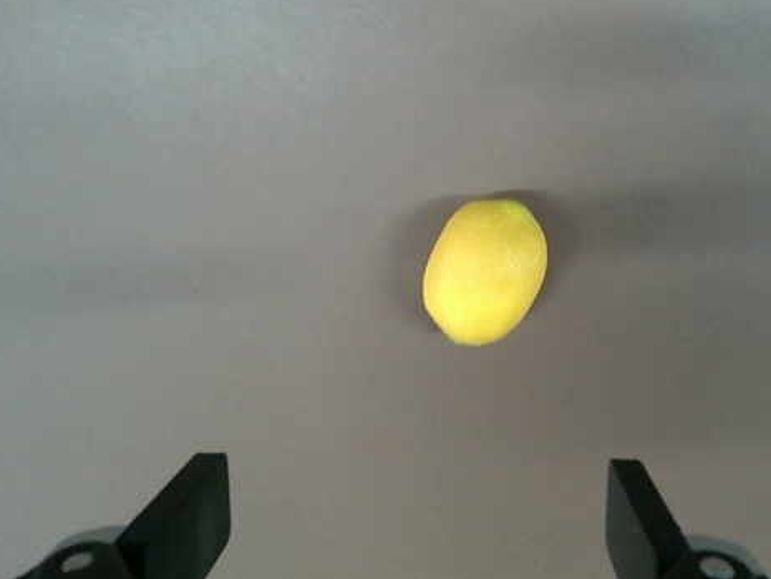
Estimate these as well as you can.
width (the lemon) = 6 cm
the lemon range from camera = 33 cm
